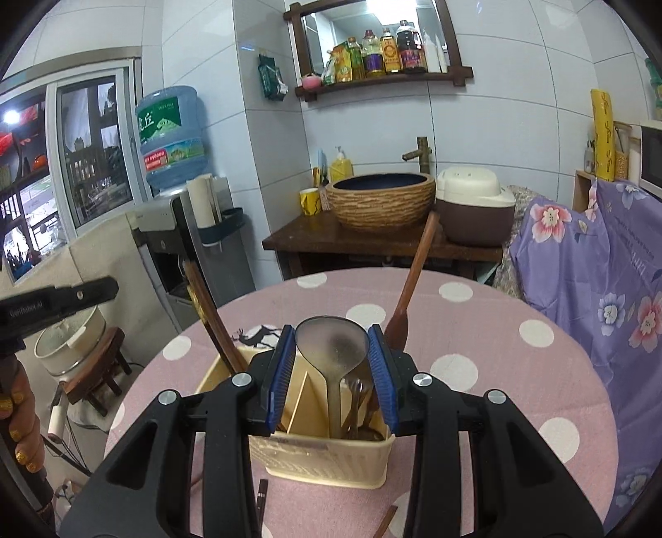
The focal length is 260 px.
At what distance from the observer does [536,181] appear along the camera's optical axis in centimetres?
78.3

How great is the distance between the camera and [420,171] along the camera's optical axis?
0.93 metres

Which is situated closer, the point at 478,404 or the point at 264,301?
the point at 478,404

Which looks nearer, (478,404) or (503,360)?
(478,404)

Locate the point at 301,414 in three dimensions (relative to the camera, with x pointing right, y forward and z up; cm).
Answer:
(-2.3, 17.2, -11.4)

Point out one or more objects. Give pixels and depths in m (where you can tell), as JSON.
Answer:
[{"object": "water dispenser", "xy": [178, 231]}, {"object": "pink polka-dot cloth", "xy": [496, 372], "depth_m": 0.279}, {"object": "cream utensil holder", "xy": [326, 455], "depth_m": 0.132}, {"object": "metal spoon", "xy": [331, 343], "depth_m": 0.127}, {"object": "woven basin", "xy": [382, 203], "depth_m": 0.702}, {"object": "purple floral cover", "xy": [599, 289]}]

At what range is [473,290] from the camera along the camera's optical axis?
1.483 feet

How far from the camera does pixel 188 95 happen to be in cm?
66.0

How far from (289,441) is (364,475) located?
94 mm

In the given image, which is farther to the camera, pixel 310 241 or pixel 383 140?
pixel 383 140

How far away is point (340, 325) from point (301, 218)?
0.97 metres

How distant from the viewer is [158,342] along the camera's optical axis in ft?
3.11

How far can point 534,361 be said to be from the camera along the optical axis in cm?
27.0

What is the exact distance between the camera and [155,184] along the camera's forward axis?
752 millimetres

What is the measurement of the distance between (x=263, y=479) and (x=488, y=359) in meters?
0.34

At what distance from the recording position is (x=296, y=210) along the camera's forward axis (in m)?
1.09

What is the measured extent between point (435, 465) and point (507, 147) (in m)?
1.15

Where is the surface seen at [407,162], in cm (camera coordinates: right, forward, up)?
(32.5, 99.5, 44.9)
